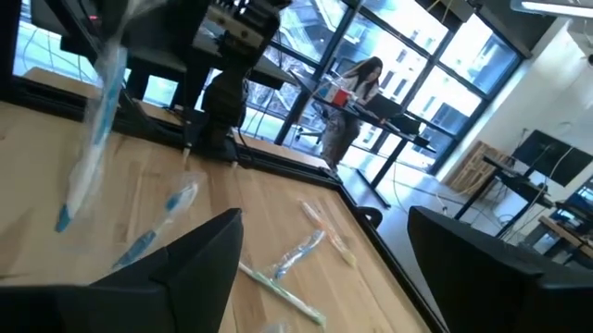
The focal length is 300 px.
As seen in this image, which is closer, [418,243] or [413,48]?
[418,243]

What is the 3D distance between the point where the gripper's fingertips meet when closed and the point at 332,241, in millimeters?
525

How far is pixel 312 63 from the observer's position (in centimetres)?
380.8

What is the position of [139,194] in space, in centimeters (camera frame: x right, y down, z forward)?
(-25.3, 4.4, 46.3)

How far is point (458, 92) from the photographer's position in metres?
4.633

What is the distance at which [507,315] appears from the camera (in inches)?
2.48

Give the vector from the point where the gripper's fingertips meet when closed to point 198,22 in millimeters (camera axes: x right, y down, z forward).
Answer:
(-87, -125, 111)

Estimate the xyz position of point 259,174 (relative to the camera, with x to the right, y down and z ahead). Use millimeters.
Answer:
(-99, 19, 708)

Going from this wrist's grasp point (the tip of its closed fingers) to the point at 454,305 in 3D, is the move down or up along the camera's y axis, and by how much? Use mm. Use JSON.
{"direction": "down", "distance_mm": 19}

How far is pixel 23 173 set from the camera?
39.0 cm

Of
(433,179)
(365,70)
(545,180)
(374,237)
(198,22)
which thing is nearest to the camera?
(198,22)

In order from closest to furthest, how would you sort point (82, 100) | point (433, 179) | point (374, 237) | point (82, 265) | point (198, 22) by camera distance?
point (198, 22) → point (82, 265) → point (82, 100) → point (374, 237) → point (433, 179)

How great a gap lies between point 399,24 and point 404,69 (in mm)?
594

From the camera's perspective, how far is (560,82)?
174.91 inches

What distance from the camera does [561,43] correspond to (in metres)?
4.264

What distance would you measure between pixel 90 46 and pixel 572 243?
11.172ft

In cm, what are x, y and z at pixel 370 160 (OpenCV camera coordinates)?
(97.6, -8.5, 428.9)

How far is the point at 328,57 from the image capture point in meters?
3.793

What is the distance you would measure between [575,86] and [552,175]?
2.560 metres

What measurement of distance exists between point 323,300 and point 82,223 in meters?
0.350

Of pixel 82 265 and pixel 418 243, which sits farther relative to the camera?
pixel 82 265

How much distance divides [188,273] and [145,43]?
167mm

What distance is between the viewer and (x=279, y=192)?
681 mm

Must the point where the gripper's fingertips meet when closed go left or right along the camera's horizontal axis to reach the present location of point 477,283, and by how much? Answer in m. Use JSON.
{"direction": "right", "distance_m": 0.032}

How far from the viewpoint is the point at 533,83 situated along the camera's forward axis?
447.1 cm

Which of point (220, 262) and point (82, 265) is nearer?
point (220, 262)

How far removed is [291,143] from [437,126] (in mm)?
2737
